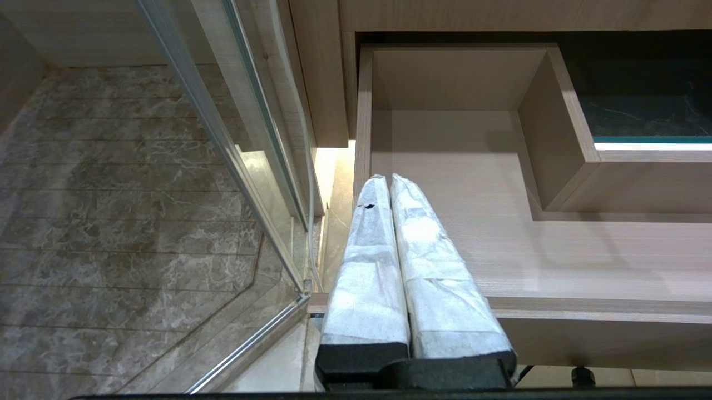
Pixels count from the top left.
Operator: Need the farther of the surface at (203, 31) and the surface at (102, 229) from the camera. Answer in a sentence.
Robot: Of the surface at (203, 31) and the surface at (102, 229), the camera is farther from the surface at (102, 229).
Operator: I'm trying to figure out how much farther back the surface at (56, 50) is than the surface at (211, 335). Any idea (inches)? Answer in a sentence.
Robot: Depth-wise, the surface at (56, 50) exceeds the surface at (211, 335) by 14.5 inches.
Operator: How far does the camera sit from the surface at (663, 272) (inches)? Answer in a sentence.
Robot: The camera sees the surface at (663, 272) at a depth of 17.8 inches.
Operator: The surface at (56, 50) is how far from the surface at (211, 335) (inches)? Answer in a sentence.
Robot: The vector from the surface at (211, 335) to the surface at (56, 50) has a length of 37.4 inches.
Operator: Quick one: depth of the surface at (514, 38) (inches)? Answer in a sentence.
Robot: The camera depth at the surface at (514, 38) is 19.6 inches.
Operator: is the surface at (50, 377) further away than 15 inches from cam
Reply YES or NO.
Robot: YES
